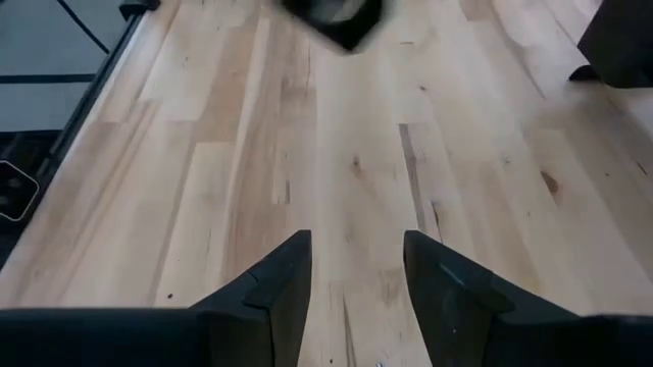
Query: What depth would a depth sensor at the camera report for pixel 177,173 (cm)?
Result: 33.4 cm
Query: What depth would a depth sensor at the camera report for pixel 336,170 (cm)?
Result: 33.2 cm
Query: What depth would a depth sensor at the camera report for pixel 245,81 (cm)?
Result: 41.7 cm
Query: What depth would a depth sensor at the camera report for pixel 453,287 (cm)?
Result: 7.2 cm
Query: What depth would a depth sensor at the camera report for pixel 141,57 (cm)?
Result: 45.0 cm
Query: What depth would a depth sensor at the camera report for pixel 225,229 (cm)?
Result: 29.7 cm
